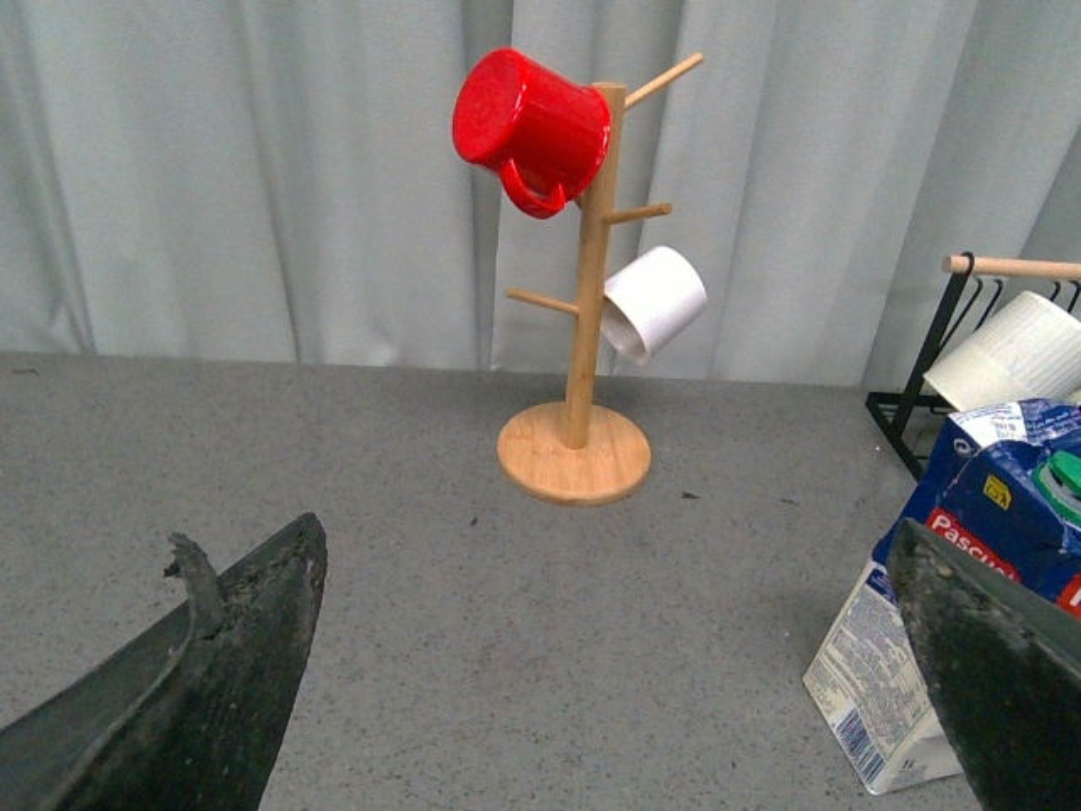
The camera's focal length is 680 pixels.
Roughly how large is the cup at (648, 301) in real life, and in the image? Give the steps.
True size ≈ 9.1 cm
Opposite edges: (608, 339), (689, 264)
Size in pixels = √((689 − 608)² + (339 − 264)²) = 110 px
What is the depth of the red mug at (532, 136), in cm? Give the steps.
True size ≈ 9.2 cm
Opposite edges: (458, 101), (597, 168)
Size in pixels = √((597 − 458)² + (168 − 101)²) = 154 px
Distance = focal length × true size / size in pixels = 680 × 9.2 / 154 = 40.6 cm
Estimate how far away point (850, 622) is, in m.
0.352
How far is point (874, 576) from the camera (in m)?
0.330
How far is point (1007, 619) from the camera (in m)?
0.077
